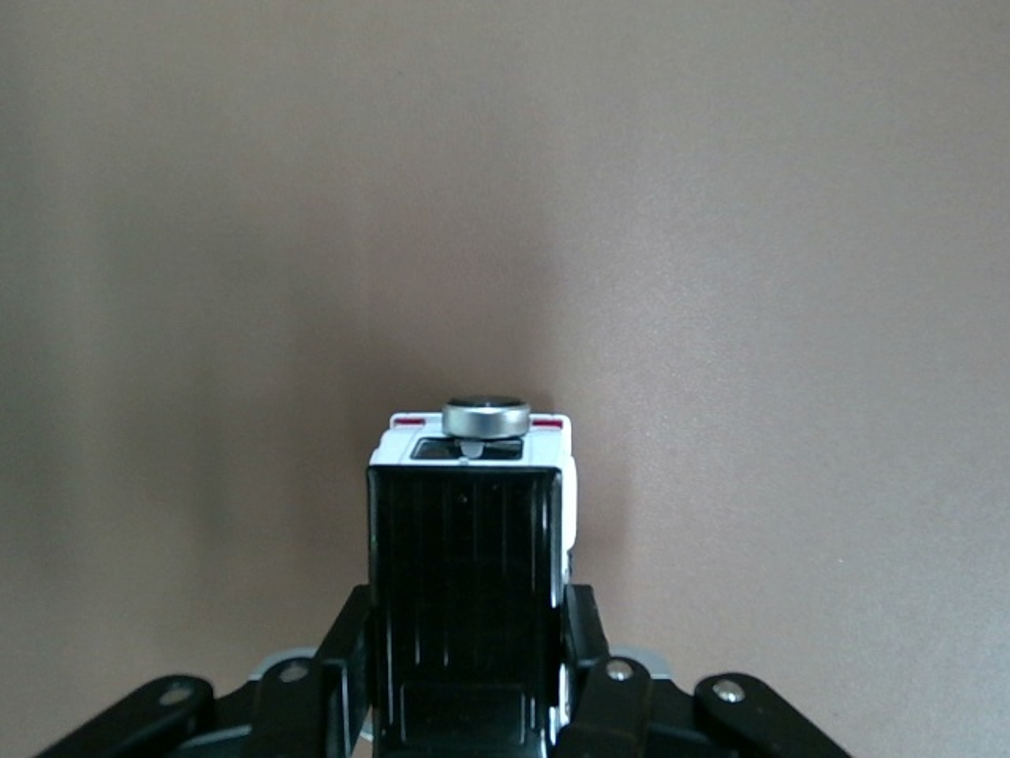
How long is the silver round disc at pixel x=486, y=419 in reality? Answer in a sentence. It's 2.0 centimeters long.
